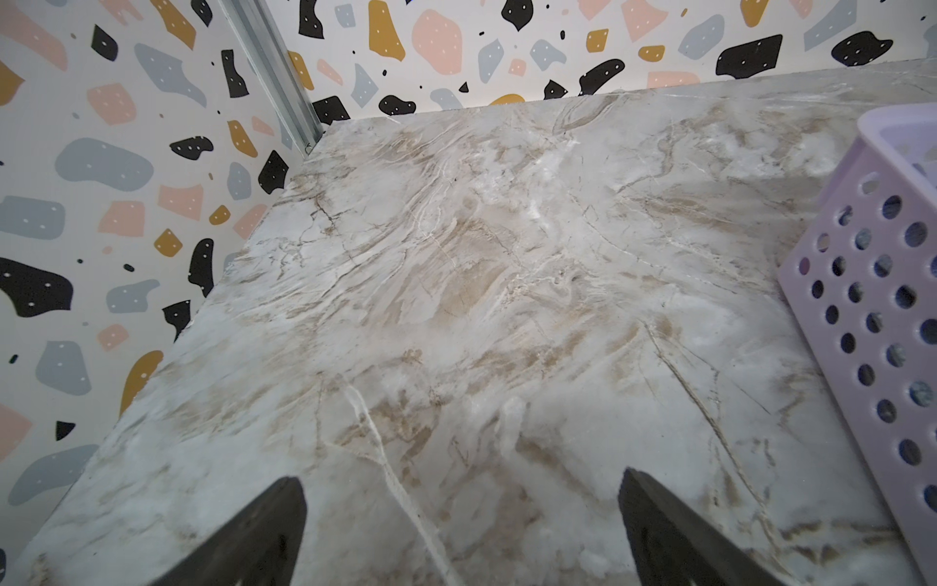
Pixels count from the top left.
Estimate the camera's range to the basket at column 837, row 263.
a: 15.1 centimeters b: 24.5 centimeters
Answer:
a
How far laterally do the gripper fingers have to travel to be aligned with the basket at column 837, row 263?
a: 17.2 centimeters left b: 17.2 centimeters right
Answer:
b
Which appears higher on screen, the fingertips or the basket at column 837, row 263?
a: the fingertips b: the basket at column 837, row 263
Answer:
b
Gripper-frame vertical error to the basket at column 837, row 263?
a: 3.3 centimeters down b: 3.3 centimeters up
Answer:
b
